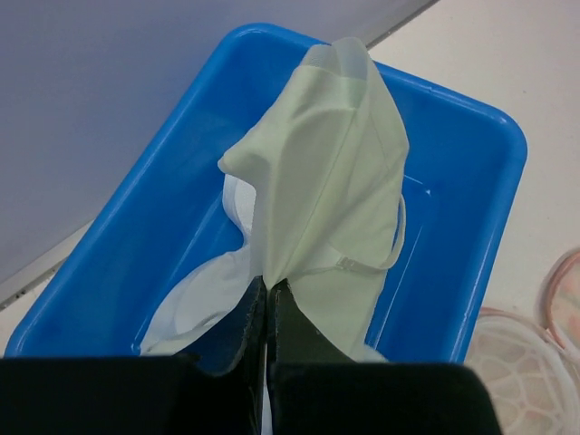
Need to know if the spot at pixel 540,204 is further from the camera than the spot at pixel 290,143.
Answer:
Yep.
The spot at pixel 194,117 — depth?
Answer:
Approx. 13in.
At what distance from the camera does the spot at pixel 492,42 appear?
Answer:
Approx. 20in.
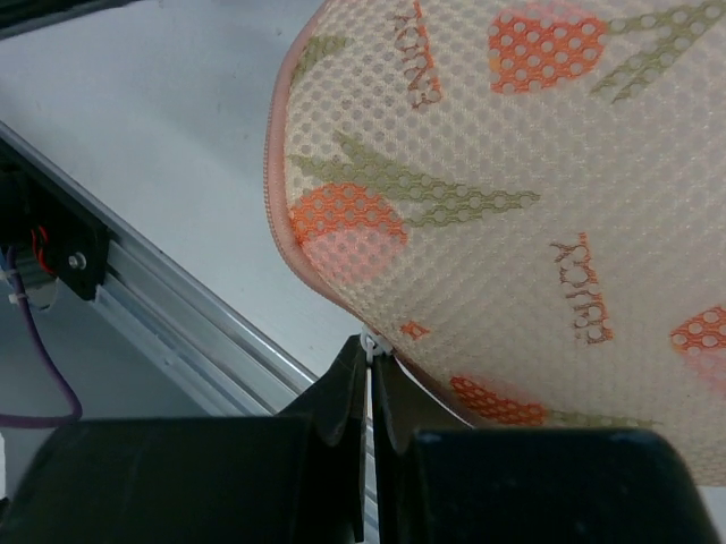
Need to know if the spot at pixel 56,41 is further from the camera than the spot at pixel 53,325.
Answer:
Nope.
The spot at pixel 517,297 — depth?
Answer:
Approx. 4in.
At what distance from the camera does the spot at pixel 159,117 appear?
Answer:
Approx. 11in.
